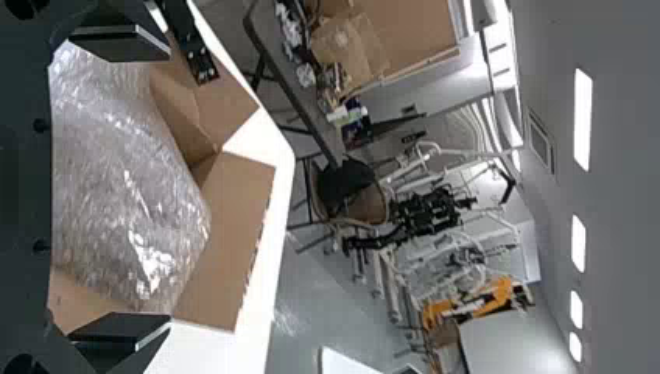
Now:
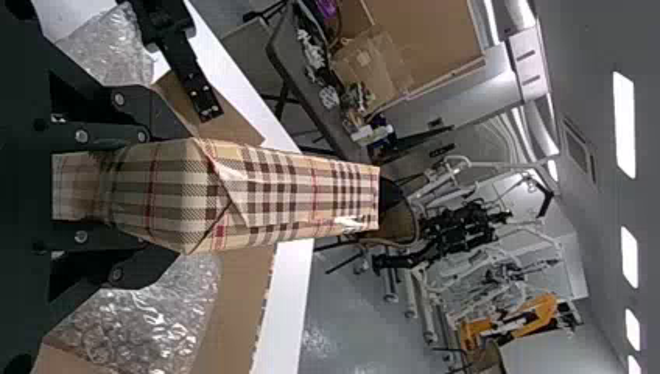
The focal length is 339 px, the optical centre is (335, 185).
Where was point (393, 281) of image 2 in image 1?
[361, 262]
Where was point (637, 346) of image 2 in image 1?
[579, 325]
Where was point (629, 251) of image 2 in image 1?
[578, 238]
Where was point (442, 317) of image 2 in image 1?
[407, 298]
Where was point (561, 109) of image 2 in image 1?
[527, 103]
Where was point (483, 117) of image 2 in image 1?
[454, 106]
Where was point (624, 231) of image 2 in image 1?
[575, 219]
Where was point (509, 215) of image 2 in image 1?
[474, 201]
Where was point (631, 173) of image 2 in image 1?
[585, 166]
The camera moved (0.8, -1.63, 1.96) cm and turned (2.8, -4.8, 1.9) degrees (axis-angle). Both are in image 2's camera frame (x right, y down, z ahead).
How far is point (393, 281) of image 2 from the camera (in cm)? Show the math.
Match in image 1: (361, 262)
Lens distortion: small
With the camera's turn undone = (361, 262) rotated by (-2.8, 4.8, -1.9) degrees = (393, 279)
Disparity in y = 279 - 281 = -2 px, too small to triangulate
Depth ≈ 349.6 cm
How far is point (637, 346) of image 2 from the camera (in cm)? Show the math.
Match in image 1: (579, 325)
Lens distortion: small
With the camera's turn undone = (579, 325) rotated by (-2.8, 4.8, -1.9) degrees = (637, 346)
Disparity in x = 637 - 637 = 0 px, too small to triangulate
Depth ≈ 599.4 cm
